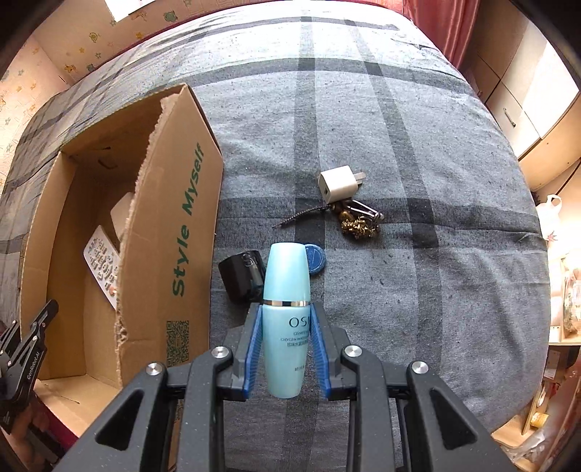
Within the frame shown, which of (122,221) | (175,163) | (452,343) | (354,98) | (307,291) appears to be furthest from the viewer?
(354,98)

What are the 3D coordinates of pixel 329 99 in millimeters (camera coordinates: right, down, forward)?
(59, -206, 248)

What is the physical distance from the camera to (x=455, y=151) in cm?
20.8

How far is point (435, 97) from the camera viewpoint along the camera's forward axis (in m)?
0.24

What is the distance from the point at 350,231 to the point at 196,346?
0.17 meters

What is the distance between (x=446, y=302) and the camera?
169 mm

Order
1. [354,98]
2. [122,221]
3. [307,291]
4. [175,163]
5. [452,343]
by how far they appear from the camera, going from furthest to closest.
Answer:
[354,98] > [122,221] > [452,343] > [175,163] > [307,291]

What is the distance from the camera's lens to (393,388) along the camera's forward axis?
64mm

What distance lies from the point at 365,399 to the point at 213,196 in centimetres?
20.5

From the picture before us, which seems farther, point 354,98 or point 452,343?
point 354,98

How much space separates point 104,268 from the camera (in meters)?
0.19

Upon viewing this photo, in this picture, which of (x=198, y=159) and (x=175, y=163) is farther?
(x=198, y=159)

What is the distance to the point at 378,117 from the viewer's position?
0.762ft

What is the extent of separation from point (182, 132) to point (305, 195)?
0.422ft

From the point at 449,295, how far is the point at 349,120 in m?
0.23

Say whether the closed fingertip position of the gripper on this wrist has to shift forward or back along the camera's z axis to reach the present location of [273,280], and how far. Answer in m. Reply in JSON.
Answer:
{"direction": "back", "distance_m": 0.019}

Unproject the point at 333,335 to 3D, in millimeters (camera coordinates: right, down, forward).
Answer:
(21, 37, 93)

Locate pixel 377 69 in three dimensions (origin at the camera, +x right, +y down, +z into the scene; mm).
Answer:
(157, -313, 264)

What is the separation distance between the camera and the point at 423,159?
21.1 centimetres

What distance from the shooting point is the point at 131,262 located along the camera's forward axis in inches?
3.80

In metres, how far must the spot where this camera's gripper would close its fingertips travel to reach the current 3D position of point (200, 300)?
0.09

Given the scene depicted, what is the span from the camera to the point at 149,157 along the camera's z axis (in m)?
0.11

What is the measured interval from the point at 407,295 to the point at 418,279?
0.02 m

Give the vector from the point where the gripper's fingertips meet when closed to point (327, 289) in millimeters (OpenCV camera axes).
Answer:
(34, -4, 59)

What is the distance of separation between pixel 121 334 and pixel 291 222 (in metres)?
0.17

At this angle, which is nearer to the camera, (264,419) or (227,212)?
(264,419)

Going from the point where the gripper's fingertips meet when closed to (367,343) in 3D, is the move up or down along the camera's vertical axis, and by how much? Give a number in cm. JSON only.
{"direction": "down", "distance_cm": 4.2}
